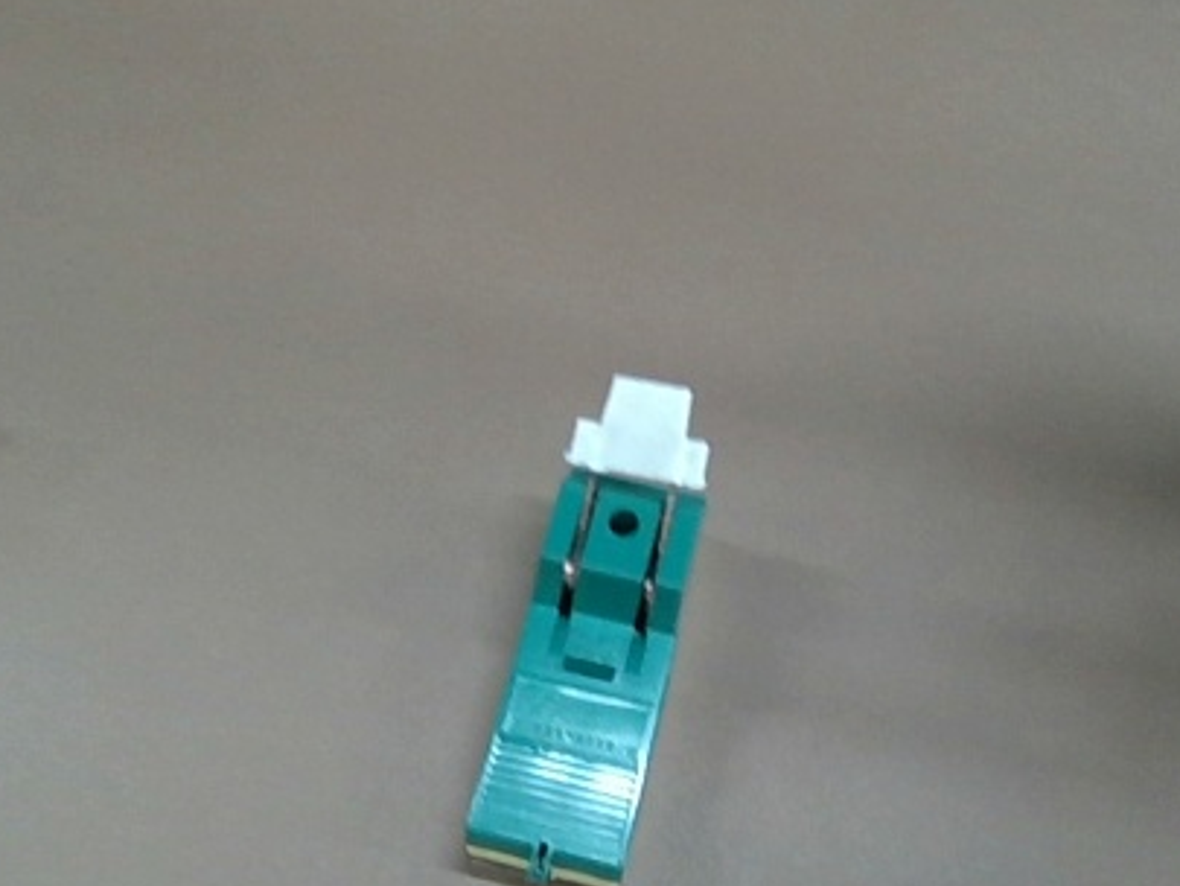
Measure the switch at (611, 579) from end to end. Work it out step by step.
Actual size ≈ 14.1 cm
Endpoints: (536, 884), (661, 383)
Apparent size = sqrt((661 - 536)^2 + (884 - 383)^2) = 516 px
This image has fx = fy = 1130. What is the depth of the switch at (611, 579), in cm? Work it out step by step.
Depth = focal length * actual size / apparent size = 1130 * 14.1 / 516 = 30.9 cm
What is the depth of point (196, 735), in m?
0.333
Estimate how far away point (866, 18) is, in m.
0.478
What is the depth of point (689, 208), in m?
0.429
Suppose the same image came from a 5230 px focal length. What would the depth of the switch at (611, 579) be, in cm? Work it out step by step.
Depth = focal length * actual size / apparent size = 5230 * 14.1 / 516 = 142.9 cm
